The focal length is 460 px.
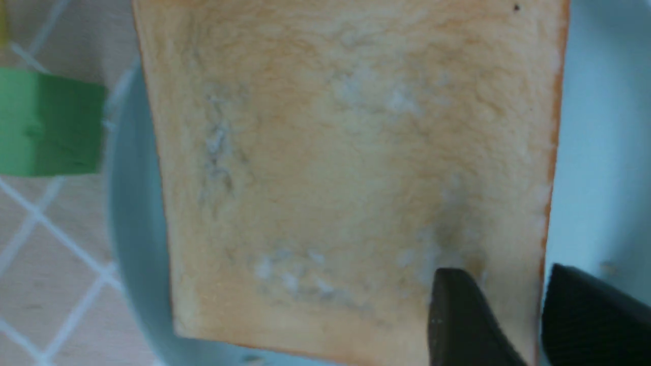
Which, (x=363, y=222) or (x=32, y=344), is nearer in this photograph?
(x=363, y=222)

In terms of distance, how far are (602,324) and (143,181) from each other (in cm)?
14.2

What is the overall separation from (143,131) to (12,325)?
0.112 metres

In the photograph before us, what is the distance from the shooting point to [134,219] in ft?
0.534

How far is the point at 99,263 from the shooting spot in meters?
0.187

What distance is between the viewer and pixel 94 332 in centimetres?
18.9

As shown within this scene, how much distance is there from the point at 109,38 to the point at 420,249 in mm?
145

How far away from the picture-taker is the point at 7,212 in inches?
7.56

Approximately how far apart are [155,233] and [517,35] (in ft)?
0.438

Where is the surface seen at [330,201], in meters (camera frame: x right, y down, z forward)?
(0.001, 0.003, 0.116)

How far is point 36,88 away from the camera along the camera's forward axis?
14.7 centimetres

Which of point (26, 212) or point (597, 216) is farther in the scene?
point (26, 212)

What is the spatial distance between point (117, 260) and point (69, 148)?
4.2 cm

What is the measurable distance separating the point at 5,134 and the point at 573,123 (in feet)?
0.604

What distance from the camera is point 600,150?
150mm

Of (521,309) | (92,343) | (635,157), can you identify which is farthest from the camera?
(92,343)

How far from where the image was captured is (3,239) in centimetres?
19.3

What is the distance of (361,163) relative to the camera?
0.372 ft

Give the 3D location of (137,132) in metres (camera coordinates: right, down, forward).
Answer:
(-0.065, -0.019, 0.158)

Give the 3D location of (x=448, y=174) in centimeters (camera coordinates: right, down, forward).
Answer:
(2.9, -0.4, 11.2)

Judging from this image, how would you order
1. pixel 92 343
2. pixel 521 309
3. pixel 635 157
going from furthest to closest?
pixel 92 343, pixel 635 157, pixel 521 309

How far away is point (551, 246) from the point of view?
156 mm

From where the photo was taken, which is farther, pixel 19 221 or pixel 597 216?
pixel 19 221
